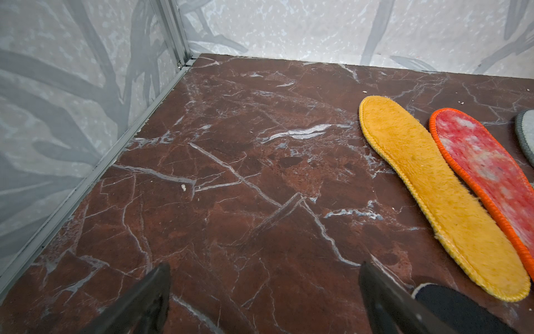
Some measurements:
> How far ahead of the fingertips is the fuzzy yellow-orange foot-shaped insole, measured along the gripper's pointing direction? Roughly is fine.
5 cm
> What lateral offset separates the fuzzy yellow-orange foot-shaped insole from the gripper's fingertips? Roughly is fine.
right by 18 cm
